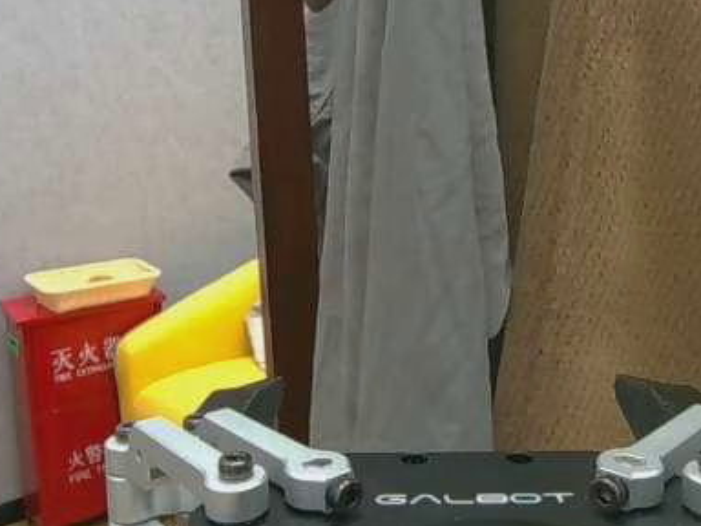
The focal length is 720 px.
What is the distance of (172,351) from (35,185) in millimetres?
559

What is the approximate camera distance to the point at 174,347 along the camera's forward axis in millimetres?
1865

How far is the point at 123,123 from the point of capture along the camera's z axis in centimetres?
200.0

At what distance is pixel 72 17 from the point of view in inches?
74.12

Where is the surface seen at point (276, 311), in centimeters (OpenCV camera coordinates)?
(-4.4, 2.9, 44.5)

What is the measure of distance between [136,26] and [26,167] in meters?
0.474

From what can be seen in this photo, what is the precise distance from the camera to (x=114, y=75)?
196.8 centimetres

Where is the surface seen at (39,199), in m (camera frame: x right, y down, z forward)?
(-0.800, -0.165, 1.919)

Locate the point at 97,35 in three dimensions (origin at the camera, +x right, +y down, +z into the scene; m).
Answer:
(-0.666, -0.603, 1.926)

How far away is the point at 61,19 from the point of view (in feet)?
6.135

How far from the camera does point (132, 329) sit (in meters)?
1.887

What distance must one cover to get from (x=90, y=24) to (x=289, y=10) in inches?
66.73

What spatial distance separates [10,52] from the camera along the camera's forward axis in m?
1.821

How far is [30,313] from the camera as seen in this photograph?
1796 mm

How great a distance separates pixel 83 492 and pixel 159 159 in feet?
2.936

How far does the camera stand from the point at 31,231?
1.920 m
